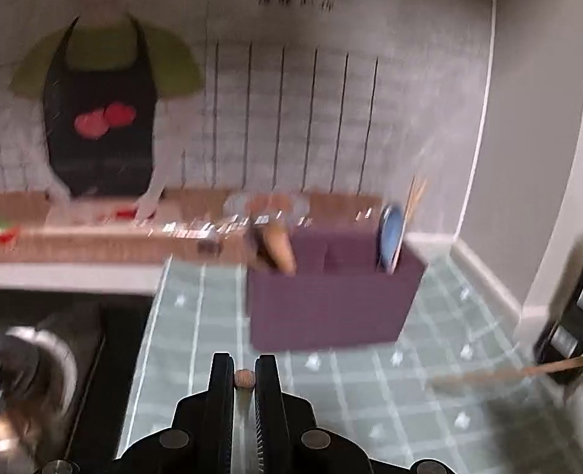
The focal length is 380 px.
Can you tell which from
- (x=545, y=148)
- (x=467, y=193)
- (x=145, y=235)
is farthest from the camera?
(x=467, y=193)

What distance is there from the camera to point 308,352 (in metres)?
0.399

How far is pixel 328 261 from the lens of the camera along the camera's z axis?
43.9cm

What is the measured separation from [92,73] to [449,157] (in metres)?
0.512

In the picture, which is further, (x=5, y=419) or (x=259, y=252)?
(x=259, y=252)

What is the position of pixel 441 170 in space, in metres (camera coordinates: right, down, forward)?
(0.228, -0.102, 0.536)

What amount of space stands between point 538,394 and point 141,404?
0.432 metres

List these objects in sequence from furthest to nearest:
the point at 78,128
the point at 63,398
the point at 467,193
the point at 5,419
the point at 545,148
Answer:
the point at 467,193
the point at 78,128
the point at 545,148
the point at 63,398
the point at 5,419

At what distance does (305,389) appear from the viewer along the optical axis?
0.354 meters

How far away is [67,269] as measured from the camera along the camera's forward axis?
487 mm

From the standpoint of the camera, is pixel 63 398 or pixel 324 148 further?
pixel 324 148

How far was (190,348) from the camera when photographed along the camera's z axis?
383 mm

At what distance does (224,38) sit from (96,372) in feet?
1.346

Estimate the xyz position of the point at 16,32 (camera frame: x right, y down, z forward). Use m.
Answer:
(-0.354, -0.289, 0.351)

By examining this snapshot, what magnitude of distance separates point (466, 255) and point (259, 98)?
38.1 centimetres

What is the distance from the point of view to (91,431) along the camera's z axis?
0.264 m

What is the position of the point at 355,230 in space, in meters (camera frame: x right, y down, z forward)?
(0.076, -0.008, 0.446)

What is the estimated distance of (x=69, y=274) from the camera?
1.558 feet

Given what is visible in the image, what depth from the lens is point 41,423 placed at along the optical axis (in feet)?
0.823

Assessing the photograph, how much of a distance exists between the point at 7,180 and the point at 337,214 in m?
0.498

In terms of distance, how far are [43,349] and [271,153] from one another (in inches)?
14.63

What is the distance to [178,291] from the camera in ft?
1.505

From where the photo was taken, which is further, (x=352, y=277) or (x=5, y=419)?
(x=352, y=277)
